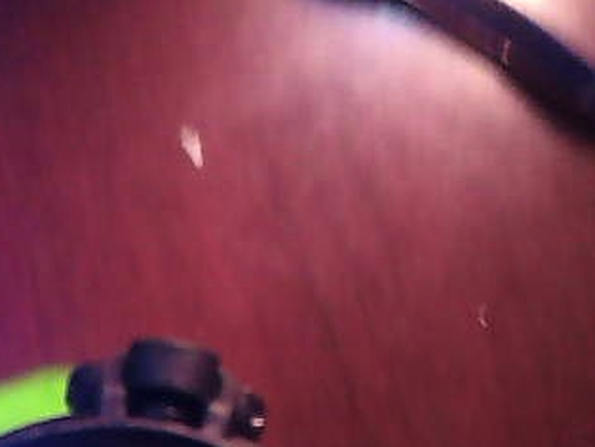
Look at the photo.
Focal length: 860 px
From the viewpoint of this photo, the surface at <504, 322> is 0.219 metres away.
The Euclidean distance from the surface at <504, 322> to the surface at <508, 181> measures 0.036 metres.
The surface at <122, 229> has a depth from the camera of 0.210 metres.
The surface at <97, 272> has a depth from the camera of 0.207 metres.
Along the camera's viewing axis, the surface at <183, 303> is 0.208 metres out.
